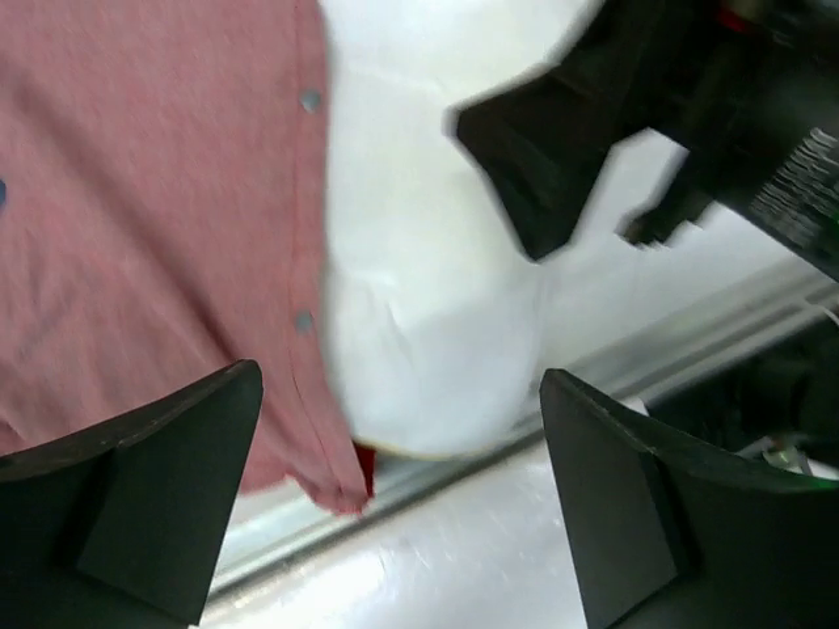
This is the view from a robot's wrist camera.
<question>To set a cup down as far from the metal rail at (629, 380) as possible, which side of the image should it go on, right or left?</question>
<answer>Left.</answer>
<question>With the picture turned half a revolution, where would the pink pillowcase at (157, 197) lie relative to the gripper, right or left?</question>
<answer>Right.</answer>
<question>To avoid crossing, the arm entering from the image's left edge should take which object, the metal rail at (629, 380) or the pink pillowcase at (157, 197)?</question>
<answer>The pink pillowcase.</answer>
